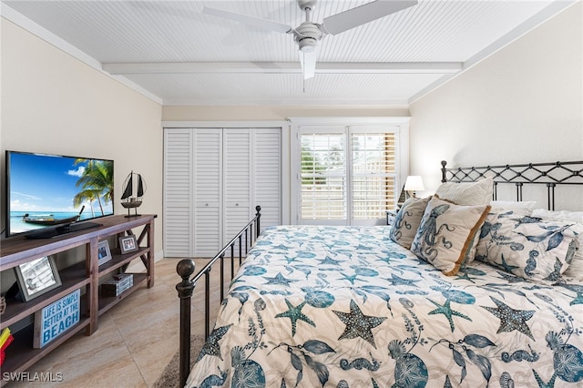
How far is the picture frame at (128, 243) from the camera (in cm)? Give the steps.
Endpoints: (119, 246), (136, 241)
Real span ≈ 18.7 cm
Span in the image = √((136 - 119)² + (246 - 241)²) = 18 px
Focal length ≈ 260 px
Depth = focal length × real span / span in the image = 260 × 18.7 / 18 = 270.1 cm
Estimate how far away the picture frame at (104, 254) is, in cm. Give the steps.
Endpoints: (103, 240), (105, 263)
Real span ≈ 21.9 cm
Span in the image = √((105 - 103)² + (263 - 240)²) = 23 px
Depth = focal length × real span / span in the image = 260 × 21.9 / 23 = 247.6 cm
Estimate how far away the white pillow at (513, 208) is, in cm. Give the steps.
Endpoints: (491, 207), (535, 208)
Real span ≈ 31.6 cm
Span in the image = √((535 - 491)² + (208 - 207)²) = 44 px
Depth = focal length × real span / span in the image = 260 × 31.6 / 44 = 186.7 cm
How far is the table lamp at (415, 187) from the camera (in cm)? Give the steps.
Endpoints: (414, 175), (414, 196)
Real span ≈ 27.7 cm
Span in the image = 196 - 175 = 21 px
Depth = focal length × real span / span in the image = 260 × 27.7 / 21 = 343.0 cm
